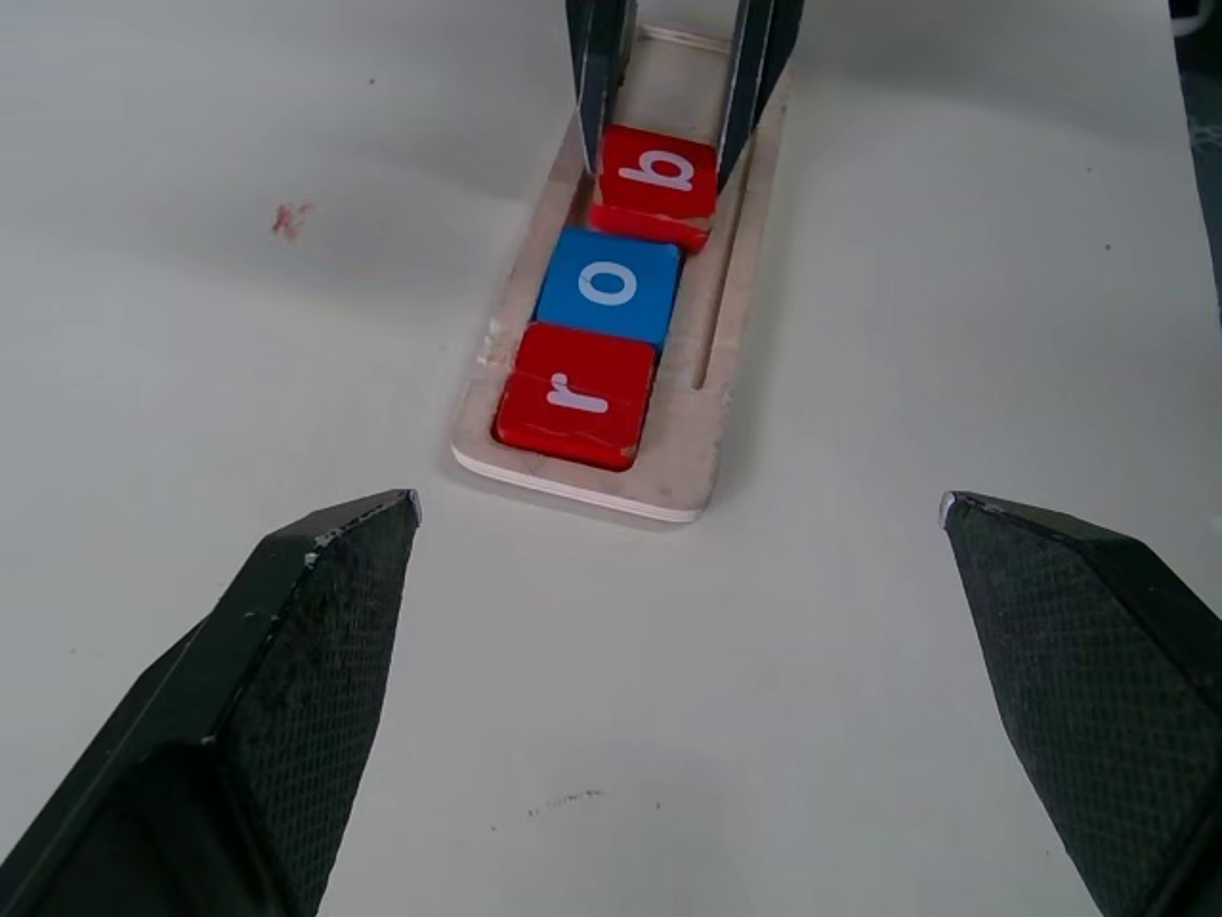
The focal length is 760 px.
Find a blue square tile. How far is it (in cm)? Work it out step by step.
Location: (608, 285)
Edge pixels: (548, 269), (673, 298)
Span in the image = sqrt((673 - 548)^2 + (298 - 269)^2) = 128 px
Actual span: about 3.1 cm
Depth = focal length * actual span / span in the image = 760 * 3.1 / 128 = 18.4 cm
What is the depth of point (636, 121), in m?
0.216
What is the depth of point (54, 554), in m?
0.148
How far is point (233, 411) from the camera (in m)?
0.166
